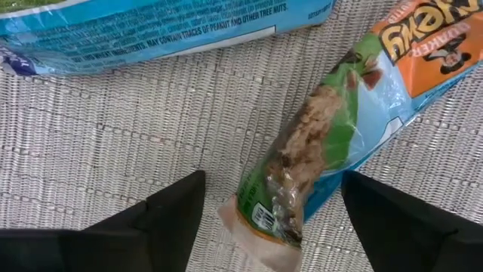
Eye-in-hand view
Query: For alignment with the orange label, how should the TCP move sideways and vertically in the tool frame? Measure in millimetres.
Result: Right 59 mm / up 62 mm
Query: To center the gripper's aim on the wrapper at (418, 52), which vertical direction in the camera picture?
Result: Up
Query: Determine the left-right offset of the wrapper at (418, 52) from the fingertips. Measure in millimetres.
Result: Right 56 mm
